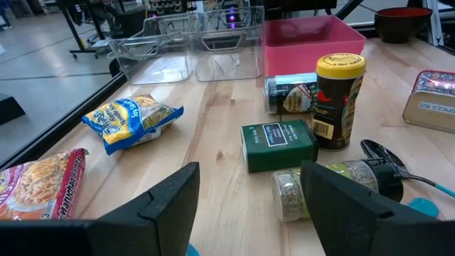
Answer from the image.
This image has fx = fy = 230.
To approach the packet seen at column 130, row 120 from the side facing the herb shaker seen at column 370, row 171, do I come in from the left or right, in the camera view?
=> Right.
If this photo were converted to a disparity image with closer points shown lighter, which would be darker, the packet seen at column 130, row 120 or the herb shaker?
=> The packet.
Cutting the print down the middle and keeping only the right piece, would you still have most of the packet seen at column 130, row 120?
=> No.
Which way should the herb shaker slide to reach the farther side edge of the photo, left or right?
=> Left.
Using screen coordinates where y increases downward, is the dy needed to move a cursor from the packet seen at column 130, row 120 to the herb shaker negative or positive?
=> Positive.
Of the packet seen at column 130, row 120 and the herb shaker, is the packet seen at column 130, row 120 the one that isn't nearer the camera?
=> Yes.
